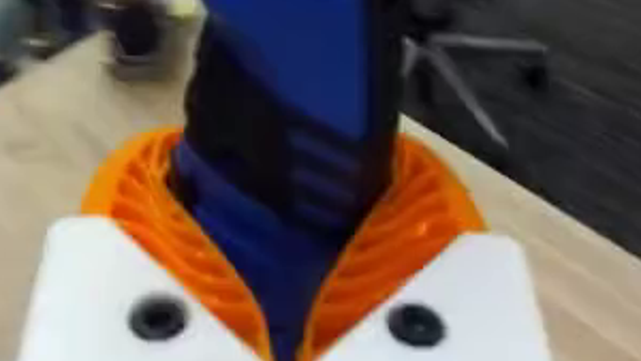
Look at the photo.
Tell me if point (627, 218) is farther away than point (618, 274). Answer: yep
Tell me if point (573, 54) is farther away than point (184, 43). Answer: yep
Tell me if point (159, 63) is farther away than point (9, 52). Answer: nope
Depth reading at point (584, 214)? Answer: ~2.0 m
